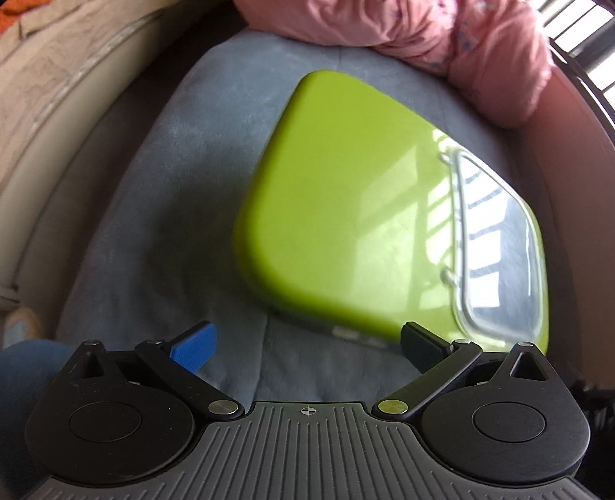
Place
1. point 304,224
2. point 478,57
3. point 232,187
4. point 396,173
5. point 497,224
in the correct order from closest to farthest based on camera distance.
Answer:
point 304,224
point 396,173
point 497,224
point 232,187
point 478,57

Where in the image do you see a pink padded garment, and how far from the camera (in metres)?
[441, 33], 0.481 metres

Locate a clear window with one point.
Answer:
(496, 246)

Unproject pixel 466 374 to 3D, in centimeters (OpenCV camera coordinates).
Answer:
(5.2, 4.1, 7.7)

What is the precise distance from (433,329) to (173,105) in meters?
0.425

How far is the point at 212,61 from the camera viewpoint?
401 millimetres

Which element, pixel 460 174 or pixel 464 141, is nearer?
pixel 460 174

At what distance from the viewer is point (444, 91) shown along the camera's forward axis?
2.192 ft

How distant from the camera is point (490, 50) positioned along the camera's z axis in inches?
19.39

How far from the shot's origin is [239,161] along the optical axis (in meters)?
0.344

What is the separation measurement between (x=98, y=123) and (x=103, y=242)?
0.593 meters

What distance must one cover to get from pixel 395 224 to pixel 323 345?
0.564ft

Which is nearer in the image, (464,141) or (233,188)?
(233,188)

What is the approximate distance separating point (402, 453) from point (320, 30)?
648 mm

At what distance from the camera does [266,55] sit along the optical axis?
0.442 m

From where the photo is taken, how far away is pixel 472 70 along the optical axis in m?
0.581

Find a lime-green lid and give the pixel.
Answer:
[338,214]

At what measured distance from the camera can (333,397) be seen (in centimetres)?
29.5

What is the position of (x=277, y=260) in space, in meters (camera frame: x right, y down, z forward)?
(-0.017, 0.006, 0.165)

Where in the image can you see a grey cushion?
[183,191]

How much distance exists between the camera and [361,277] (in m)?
0.182
